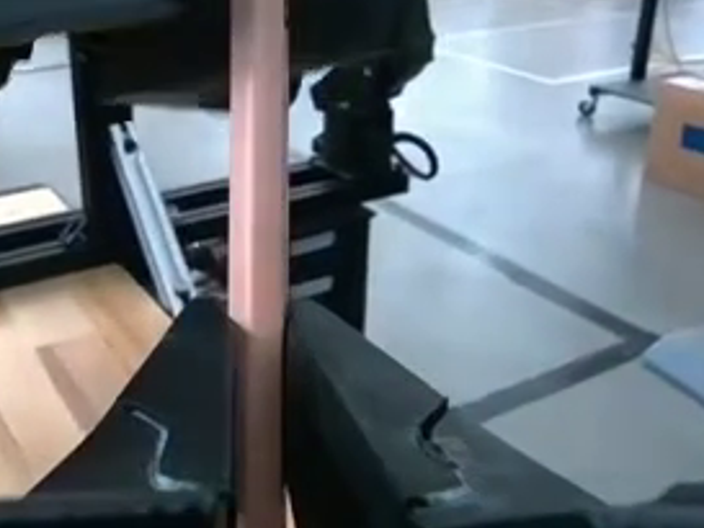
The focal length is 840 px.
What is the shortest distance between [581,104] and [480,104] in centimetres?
45.4

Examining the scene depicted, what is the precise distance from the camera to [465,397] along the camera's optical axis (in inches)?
77.94

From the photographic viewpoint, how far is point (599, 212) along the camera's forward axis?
2961 millimetres

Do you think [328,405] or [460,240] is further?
[460,240]

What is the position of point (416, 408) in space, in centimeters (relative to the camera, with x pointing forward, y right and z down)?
(7.7, 0.5, 1.3)

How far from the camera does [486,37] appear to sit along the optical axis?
4.887m

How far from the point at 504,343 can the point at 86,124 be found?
172.6 cm

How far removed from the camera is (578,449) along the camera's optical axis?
1850 millimetres

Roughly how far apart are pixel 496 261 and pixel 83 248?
2089 mm

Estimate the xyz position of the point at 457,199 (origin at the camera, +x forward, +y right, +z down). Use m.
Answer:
(3.041, 0.358, -0.232)

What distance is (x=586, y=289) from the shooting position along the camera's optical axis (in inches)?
97.17

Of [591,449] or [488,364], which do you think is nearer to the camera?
[591,449]

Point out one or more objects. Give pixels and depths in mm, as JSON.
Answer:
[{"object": "wooden pencil", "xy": [259, 117], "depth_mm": 99}]

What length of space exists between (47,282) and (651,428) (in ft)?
5.279

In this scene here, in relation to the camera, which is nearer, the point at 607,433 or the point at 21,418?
the point at 21,418

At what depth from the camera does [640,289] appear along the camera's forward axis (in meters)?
2.483

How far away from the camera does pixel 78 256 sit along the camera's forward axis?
616mm

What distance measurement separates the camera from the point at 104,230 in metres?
0.614
